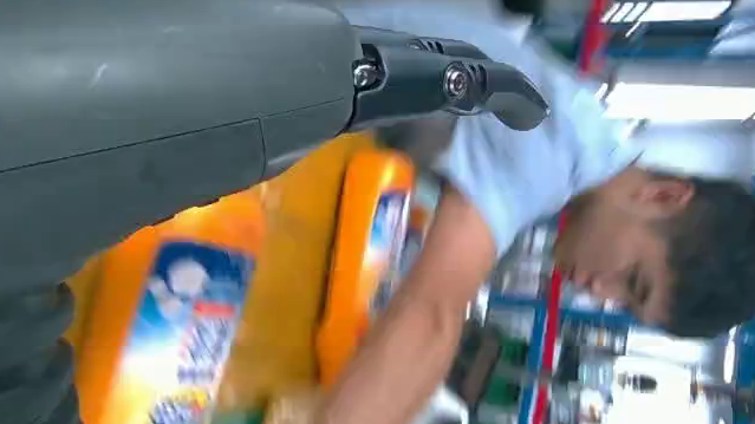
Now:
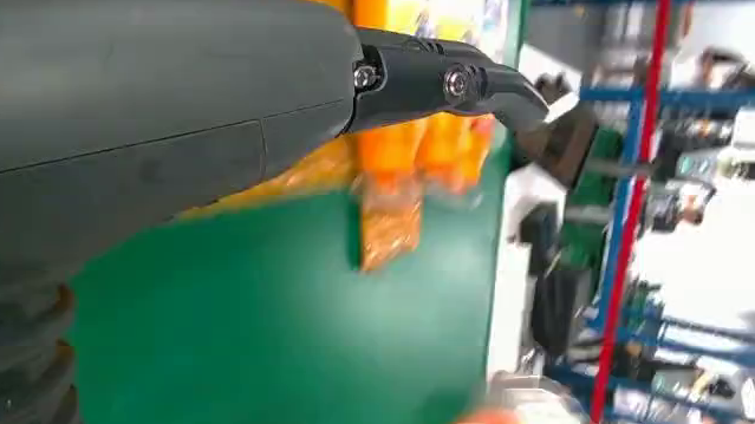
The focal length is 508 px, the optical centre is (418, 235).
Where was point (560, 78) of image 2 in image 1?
[470, 298]
